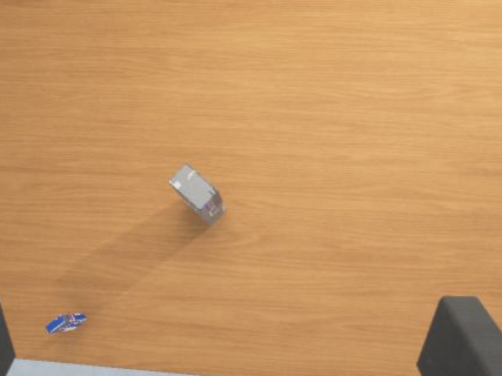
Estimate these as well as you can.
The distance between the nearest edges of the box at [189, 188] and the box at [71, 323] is 186 mm.
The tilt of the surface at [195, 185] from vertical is 90 deg.
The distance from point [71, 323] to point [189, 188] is 215 mm.
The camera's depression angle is 76 deg.
